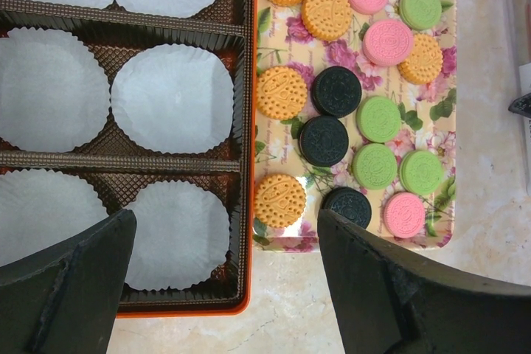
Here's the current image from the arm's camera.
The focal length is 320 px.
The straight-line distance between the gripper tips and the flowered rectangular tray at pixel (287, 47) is 8.3 in.
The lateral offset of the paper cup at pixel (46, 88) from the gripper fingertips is 5.7 in left.
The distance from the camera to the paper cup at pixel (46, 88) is 10.1 in.
